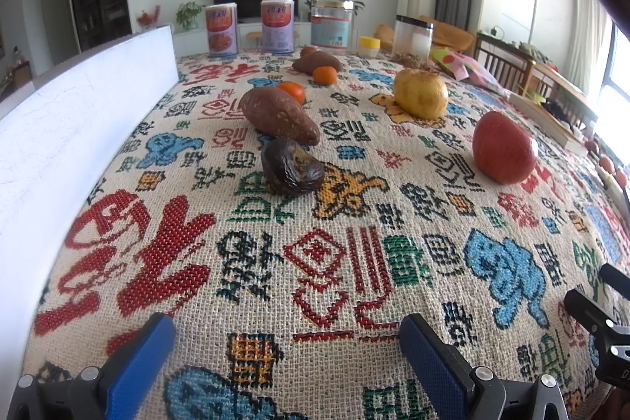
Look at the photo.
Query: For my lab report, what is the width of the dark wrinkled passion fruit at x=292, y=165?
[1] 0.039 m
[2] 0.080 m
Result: [1]
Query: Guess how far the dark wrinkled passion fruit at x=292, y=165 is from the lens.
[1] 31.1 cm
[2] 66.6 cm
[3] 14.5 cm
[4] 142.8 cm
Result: [3]
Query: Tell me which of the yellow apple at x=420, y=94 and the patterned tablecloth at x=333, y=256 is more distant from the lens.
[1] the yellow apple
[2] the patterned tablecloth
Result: [1]
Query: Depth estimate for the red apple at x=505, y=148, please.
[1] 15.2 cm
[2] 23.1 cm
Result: [1]
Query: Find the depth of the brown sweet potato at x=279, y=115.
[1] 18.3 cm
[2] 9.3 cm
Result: [1]
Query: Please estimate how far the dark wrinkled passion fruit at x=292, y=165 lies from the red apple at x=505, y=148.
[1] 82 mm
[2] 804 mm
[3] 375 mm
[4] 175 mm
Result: [4]
